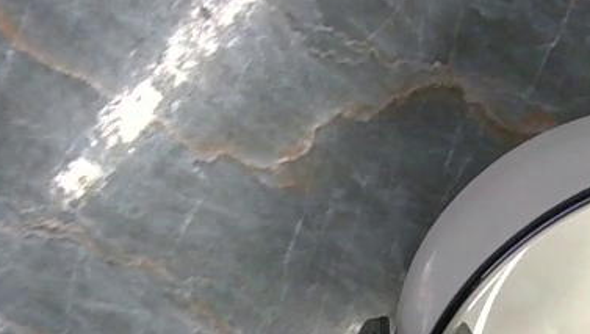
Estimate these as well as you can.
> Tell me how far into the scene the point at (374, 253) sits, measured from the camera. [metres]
0.16m or so.
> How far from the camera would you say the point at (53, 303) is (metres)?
About 0.17m.
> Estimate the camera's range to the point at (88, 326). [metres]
It's 0.17m away.
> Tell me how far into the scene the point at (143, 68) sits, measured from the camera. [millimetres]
Estimated at 152mm.
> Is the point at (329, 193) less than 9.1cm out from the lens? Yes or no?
no
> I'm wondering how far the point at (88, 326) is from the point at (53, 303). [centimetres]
Straight line: 1cm.
